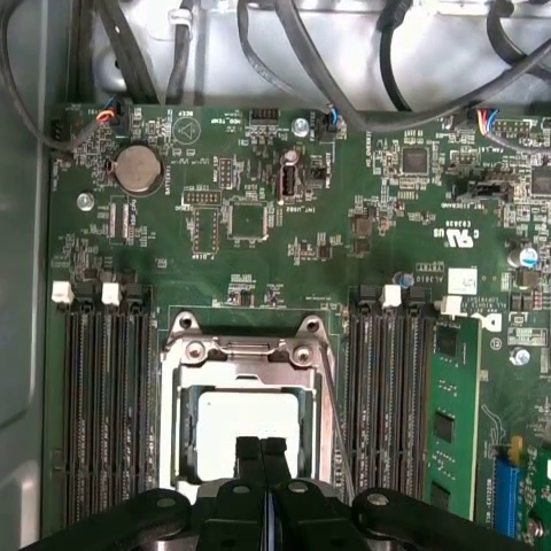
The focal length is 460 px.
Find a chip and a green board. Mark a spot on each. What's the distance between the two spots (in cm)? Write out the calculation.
Chip: at (543, 175), depth ≈ 20.1 cm
Green board: at (222, 251), depth ≈ 20.2 cm
Gap across the image ≈ 14.8 cm
Depth gap = 20.2 - 20.1 = 0.1 cm
Straight-line distance = √(gap across the image² + depth gap²) = √(14.8² + 0.1²) = 14.8 cm
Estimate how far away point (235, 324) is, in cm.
20.2
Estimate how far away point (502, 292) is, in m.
0.202
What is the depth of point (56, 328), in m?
0.201
